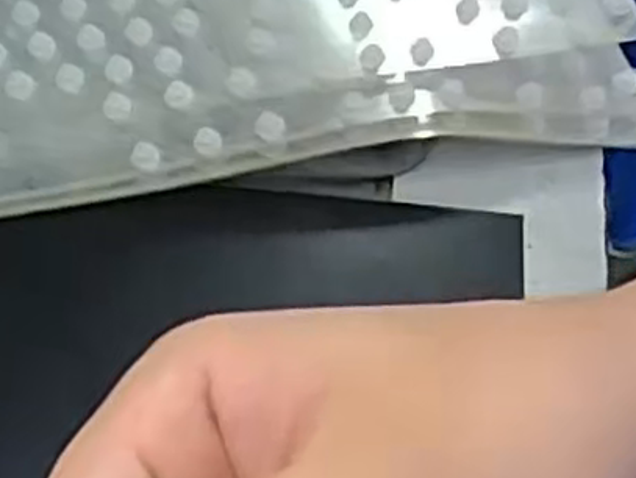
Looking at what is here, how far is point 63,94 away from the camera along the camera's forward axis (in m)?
0.406

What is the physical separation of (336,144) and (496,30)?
78 mm

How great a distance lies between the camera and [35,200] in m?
0.387

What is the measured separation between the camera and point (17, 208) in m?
0.387

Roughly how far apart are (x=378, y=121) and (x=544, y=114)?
67 millimetres

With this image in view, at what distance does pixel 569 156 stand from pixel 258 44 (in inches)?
5.09

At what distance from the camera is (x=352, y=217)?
403 mm

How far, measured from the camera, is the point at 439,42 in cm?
41.2

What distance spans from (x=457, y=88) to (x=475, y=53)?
0.68 inches

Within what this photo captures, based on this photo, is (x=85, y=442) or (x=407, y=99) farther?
(x=407, y=99)

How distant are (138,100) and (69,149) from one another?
0.104 feet

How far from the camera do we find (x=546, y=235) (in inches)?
15.66

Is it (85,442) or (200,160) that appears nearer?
(85,442)

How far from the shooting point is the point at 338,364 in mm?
169

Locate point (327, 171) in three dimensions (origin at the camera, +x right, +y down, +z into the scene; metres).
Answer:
(0.003, -0.026, 0.406)

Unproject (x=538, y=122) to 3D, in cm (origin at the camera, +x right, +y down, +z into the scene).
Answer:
(8.4, -4.4, 41.4)

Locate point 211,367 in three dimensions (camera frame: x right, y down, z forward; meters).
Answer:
(-0.018, 0.021, 0.172)

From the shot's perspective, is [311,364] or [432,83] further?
[432,83]

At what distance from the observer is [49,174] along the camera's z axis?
0.389m

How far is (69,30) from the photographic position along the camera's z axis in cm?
42.2
